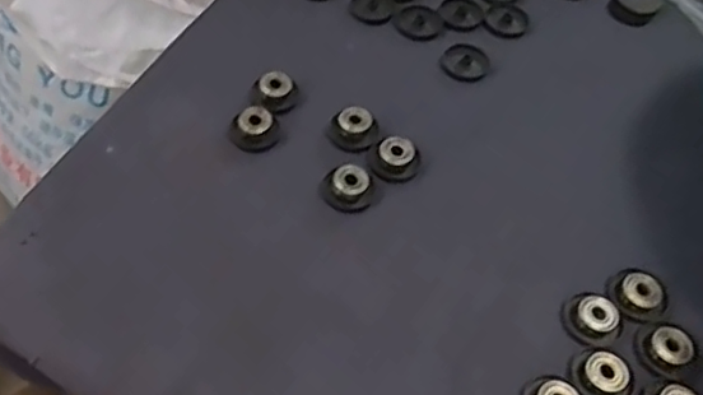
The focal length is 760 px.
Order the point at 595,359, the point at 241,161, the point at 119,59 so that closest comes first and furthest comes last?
the point at 595,359
the point at 241,161
the point at 119,59

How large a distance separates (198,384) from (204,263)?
69mm

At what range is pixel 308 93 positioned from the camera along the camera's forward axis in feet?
1.705

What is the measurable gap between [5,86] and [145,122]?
37.0 cm

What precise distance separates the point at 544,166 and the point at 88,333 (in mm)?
300

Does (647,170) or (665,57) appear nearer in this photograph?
(647,170)

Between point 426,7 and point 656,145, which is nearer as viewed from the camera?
point 656,145

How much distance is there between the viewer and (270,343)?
0.395 meters

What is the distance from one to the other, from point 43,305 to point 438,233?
0.230 metres

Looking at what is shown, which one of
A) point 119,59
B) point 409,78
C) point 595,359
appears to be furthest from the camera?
point 119,59

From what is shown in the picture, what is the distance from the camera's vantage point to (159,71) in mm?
523

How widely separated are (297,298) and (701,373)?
22.3cm

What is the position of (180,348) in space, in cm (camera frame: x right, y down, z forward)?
(-8.9, 7.8, 38.6)

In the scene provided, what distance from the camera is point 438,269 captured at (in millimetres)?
442

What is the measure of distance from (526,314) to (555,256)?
47 mm

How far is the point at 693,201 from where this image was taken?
494mm

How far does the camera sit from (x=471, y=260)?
1.473 feet

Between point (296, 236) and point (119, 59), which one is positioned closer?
point (296, 236)

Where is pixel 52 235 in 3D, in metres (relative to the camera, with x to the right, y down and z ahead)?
(-0.174, 0.022, 0.428)

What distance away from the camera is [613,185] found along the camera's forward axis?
0.497m

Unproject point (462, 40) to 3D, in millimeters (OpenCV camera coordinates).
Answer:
(82, -116, 567)

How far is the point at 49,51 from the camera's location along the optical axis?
65.6 cm

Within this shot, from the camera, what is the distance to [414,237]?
17.91 inches
